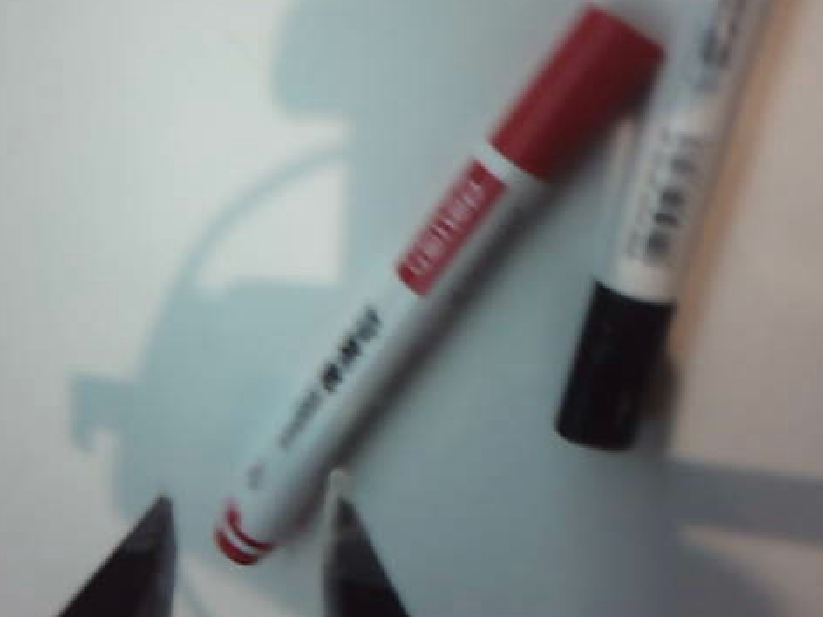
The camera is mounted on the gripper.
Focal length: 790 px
Please report the left/right offset of the red marker seen at (445, 272) from the gripper.
a. left by 3 cm
b. right by 3 cm
Answer: b
